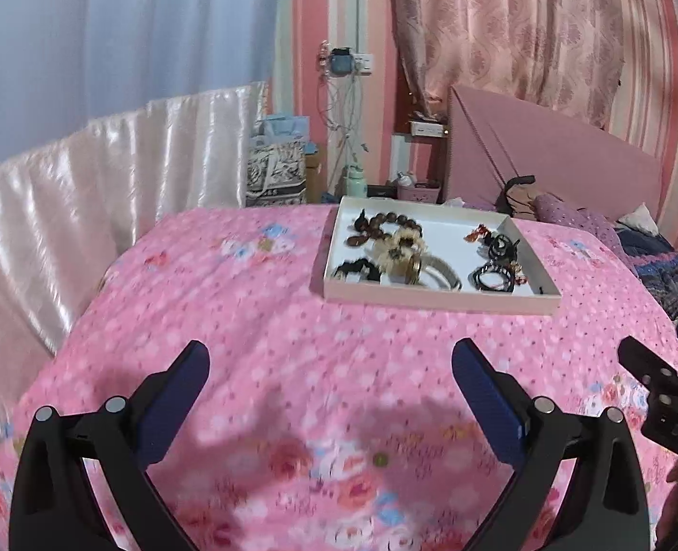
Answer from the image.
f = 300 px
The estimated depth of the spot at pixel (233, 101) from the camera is 62.0 cm.
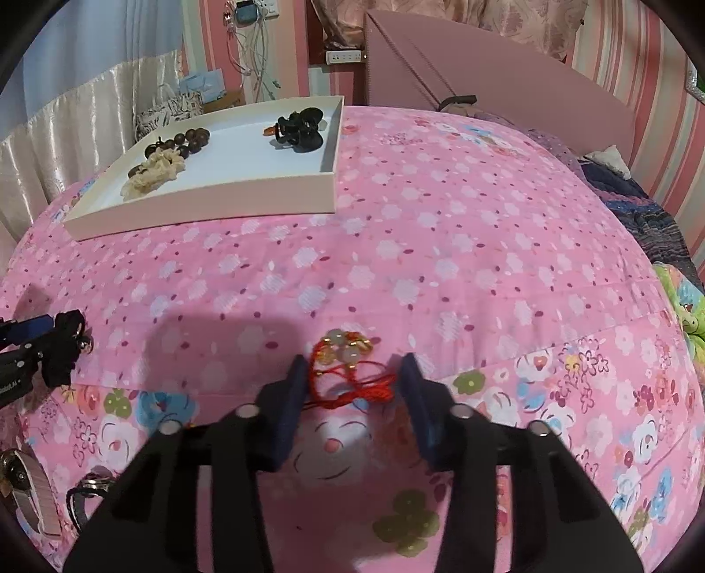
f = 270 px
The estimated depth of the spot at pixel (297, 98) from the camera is 30.8 cm.
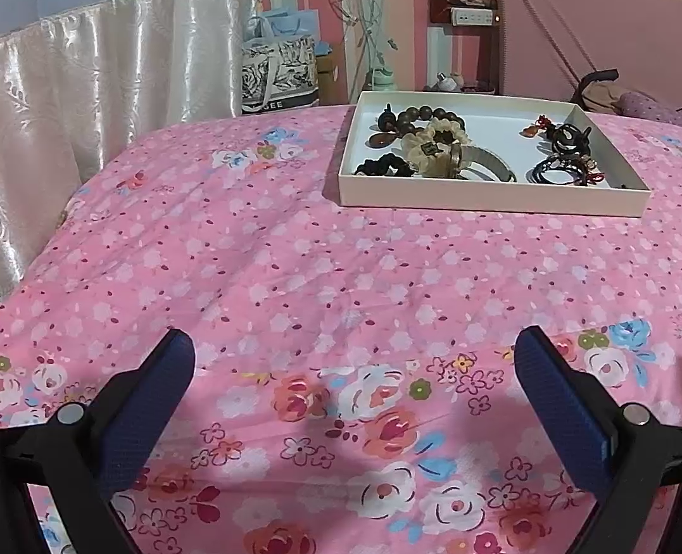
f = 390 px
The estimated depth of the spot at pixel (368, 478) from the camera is 19.6 cm.
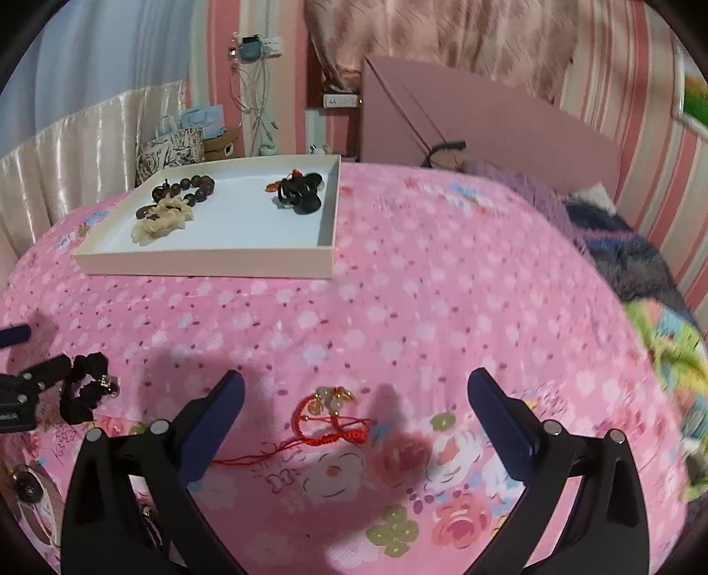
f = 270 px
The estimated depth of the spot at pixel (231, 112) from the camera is 93.3 cm.
